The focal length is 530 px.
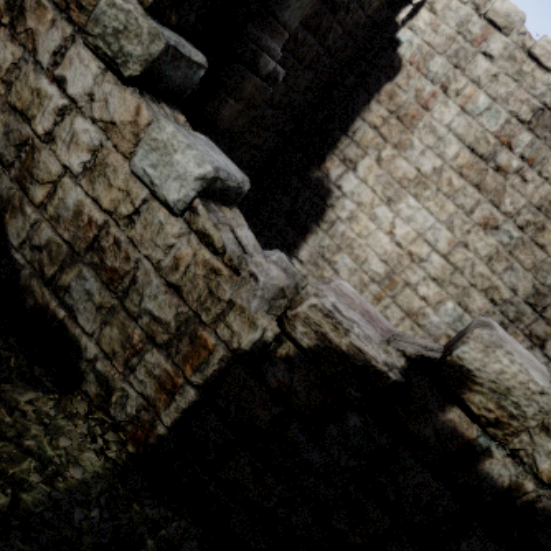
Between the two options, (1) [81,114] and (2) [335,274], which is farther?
(2) [335,274]

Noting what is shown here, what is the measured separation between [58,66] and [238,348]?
292cm

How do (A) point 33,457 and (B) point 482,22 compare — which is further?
(B) point 482,22

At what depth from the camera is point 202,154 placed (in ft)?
14.2

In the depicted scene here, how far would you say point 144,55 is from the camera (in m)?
4.38

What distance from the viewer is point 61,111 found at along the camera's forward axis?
473cm

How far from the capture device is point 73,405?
453 cm

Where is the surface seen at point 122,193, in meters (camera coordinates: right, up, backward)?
(-1.31, 0.68, -4.53)

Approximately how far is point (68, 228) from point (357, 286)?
9346 mm

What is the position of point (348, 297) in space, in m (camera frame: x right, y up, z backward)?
(0.56, -0.20, -4.29)

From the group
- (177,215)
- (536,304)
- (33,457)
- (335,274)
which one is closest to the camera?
(33,457)

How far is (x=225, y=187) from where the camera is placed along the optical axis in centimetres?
454

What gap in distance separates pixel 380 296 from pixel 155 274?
930cm

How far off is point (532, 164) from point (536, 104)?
3.78 feet

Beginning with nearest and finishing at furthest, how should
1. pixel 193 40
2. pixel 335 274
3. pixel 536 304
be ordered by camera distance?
pixel 193 40 → pixel 536 304 → pixel 335 274

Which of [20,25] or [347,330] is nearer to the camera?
[347,330]

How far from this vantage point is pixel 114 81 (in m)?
4.53

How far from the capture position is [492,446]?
3.62m

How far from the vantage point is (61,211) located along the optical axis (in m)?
4.75

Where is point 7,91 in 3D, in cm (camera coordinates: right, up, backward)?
(-249, 168, -493)

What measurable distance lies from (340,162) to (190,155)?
374 inches

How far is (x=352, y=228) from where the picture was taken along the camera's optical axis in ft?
43.5

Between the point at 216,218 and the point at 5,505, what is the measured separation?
8.79 ft
